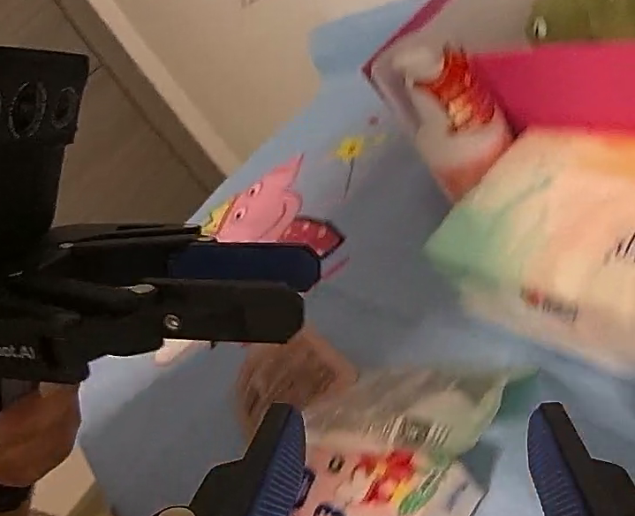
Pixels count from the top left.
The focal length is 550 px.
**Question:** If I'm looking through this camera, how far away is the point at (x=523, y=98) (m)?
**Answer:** 0.232

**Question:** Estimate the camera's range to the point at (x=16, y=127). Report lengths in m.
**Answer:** 0.177

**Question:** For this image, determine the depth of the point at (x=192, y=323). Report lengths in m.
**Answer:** 0.162

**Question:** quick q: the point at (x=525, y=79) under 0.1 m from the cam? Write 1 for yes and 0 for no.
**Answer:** 0

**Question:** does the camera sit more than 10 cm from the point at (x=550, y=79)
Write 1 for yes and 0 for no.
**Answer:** 1

